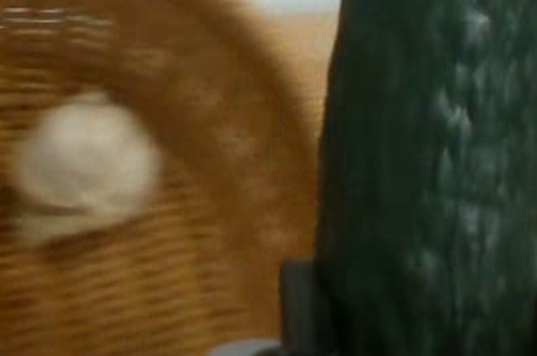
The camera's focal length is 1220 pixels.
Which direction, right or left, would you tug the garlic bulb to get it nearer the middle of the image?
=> right
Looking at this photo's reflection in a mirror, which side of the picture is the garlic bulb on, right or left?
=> right
